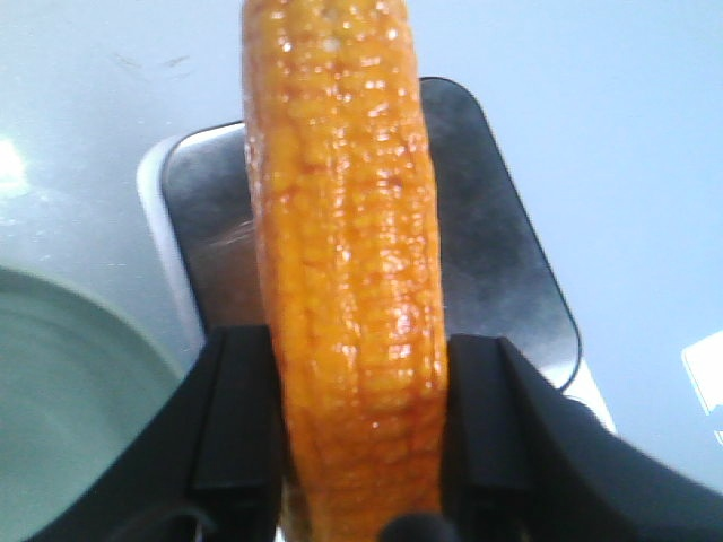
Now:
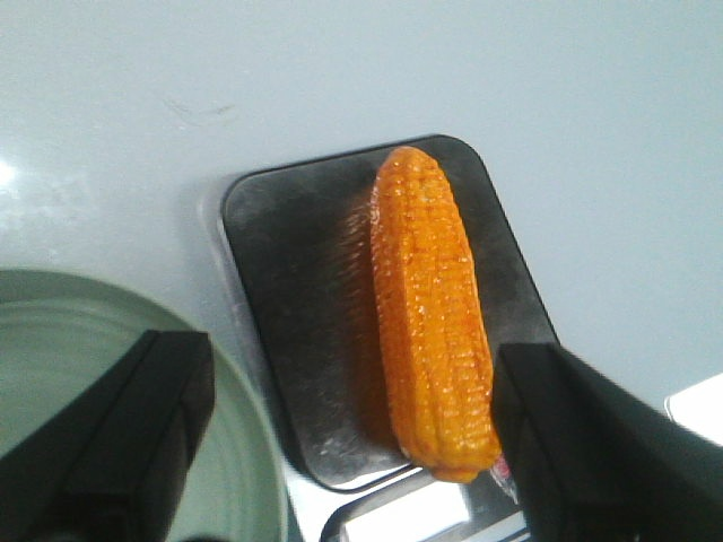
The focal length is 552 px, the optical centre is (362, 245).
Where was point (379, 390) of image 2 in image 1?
hidden
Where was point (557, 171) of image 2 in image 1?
[570, 116]
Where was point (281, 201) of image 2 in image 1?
[235, 162]
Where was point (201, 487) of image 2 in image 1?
hidden
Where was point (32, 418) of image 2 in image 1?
out of view
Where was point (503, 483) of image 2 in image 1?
hidden
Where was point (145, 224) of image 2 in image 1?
[85, 196]
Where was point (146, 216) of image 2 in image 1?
[86, 187]
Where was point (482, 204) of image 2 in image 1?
[478, 157]
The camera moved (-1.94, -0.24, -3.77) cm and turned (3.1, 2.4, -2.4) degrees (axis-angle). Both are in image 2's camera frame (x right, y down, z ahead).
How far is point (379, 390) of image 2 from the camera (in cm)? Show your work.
In image 1: hidden, so can't triangulate
Depth ≈ 23.6 cm
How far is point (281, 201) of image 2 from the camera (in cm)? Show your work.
In image 1: (235, 162)
Lens distortion: small
Corrected for the turn = (235, 162) rotated by (-3.1, -2.4, 2.4) degrees = (214, 186)
Parallax in x = 214 - 281 = -67 px
Pixels from centre = 214 - 362 = -148 px
Depth = (focal length × move right - pixels from centre × move ahead) / parallax = (552 × (-1.94) - (-148) × (-3.77)) / (-67) = (-1070.88 - 557.96) / (-67) = -1628.84 / (-67) = 24.3 cm
